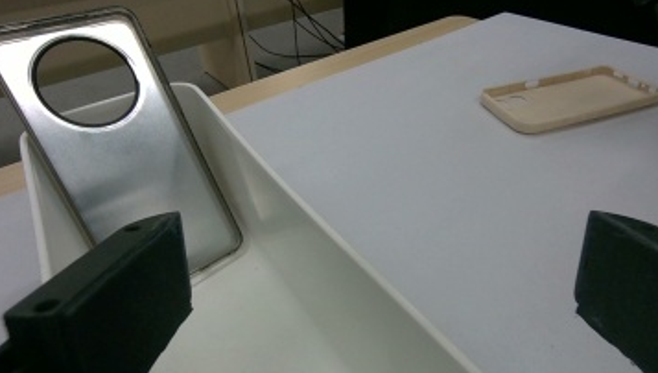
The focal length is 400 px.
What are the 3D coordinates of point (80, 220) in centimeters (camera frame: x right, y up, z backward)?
(-14.0, -1.9, -23.1)

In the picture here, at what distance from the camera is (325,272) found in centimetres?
17.2

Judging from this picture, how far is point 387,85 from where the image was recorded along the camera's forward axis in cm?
45.7

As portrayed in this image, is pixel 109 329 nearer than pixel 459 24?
Yes

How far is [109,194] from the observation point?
0.784 feet

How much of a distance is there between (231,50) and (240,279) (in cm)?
169.1

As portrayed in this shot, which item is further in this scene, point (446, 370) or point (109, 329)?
point (446, 370)

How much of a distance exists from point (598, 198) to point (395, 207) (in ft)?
0.499

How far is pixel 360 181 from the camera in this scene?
1.061 ft

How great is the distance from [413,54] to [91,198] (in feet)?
1.393

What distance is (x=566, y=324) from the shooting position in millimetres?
210

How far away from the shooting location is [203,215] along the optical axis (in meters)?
0.262

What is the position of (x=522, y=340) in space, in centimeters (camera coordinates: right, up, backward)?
(10.3, -8.2, -20.6)

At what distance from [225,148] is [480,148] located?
22.5 centimetres

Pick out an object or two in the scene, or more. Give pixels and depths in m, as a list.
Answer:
- silver plate [105, 132]: 0.241 m

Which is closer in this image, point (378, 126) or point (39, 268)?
point (39, 268)

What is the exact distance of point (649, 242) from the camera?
70 millimetres

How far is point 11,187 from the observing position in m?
0.391
